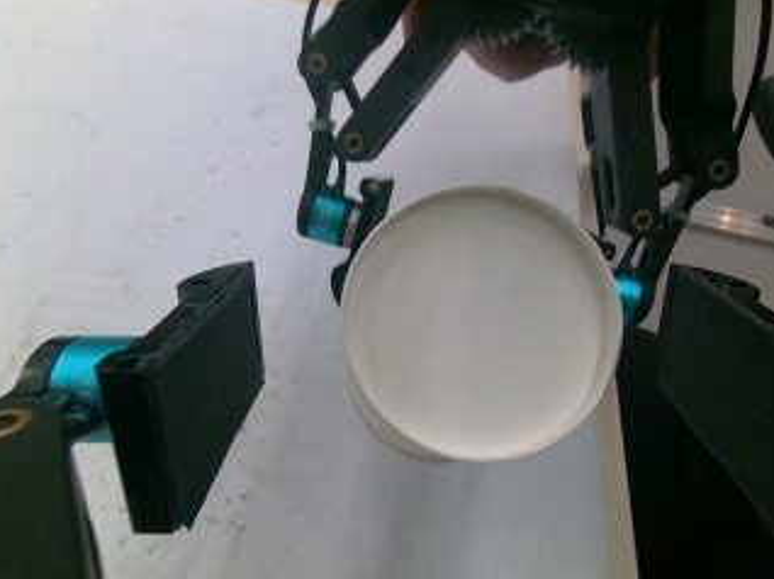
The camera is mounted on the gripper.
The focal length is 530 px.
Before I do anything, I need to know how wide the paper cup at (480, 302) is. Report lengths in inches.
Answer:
2.2 inches
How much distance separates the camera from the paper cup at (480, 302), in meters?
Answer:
0.106 meters from the camera.
